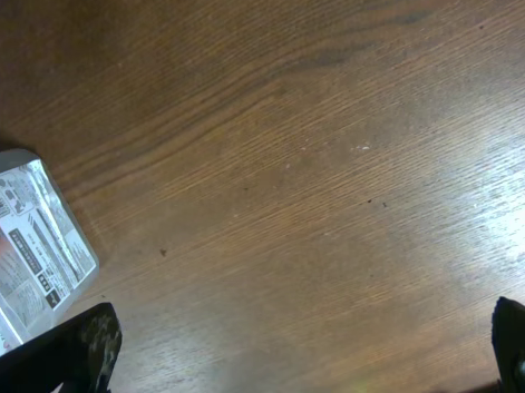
Which of the label at [17, 193] and the container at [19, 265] has the smaller distance to the fingertips? Return JSON.
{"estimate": "container"}

